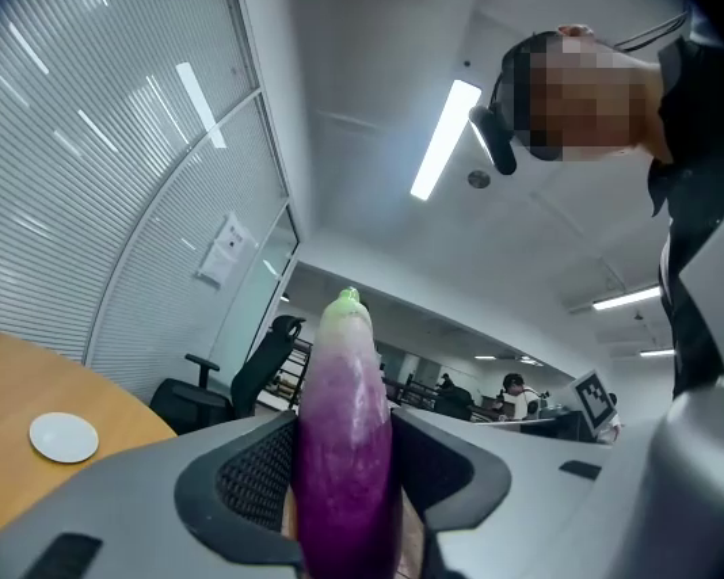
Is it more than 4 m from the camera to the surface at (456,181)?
nope
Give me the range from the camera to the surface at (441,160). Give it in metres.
The depth is 1.596 m.
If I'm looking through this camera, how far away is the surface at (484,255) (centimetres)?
I'd say 268.2 cm.
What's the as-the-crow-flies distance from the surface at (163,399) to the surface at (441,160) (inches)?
I'd say 99.8 in.
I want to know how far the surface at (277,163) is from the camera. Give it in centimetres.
Estimated at 151.8 cm.
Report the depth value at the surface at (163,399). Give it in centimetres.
Roughly 67.4 cm from the viewpoint.
